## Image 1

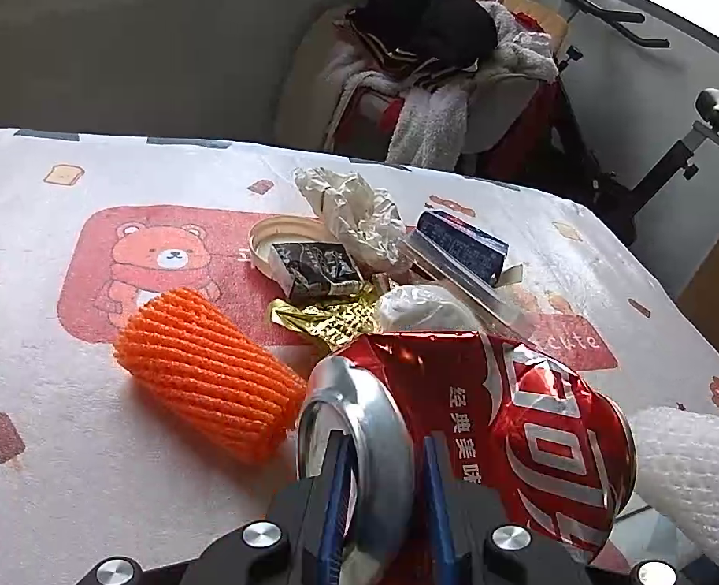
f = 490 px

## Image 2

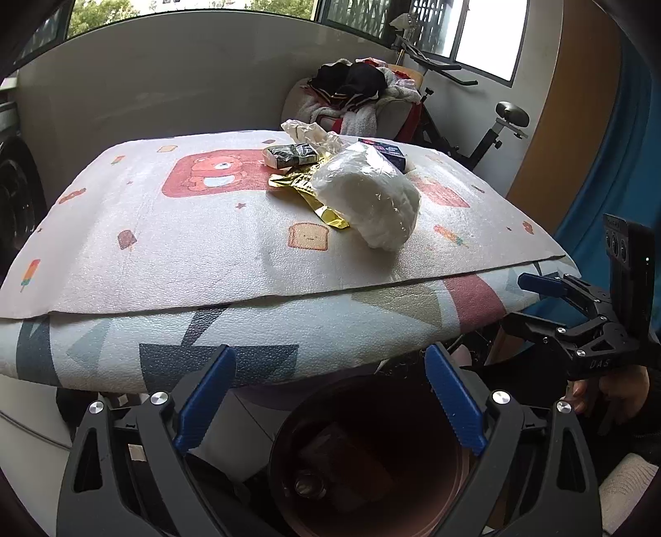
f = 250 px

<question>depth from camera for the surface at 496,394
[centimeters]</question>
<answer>6.5</answer>
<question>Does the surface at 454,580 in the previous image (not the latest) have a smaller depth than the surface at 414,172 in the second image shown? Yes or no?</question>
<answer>yes</answer>
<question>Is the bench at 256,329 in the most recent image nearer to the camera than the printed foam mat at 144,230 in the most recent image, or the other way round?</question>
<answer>bench</answer>
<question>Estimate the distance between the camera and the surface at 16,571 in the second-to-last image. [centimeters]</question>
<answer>16.7</answer>
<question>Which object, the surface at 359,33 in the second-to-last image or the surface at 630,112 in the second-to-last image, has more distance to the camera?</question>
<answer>surface at 630,112 in the second-to-last image</answer>
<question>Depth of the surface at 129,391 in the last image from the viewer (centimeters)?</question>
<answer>12.6</answer>
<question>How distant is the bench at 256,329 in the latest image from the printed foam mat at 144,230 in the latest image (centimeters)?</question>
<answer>17.7</answer>
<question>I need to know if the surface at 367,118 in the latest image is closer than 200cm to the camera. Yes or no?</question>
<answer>yes</answer>
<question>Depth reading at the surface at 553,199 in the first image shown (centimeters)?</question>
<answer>73.2</answer>
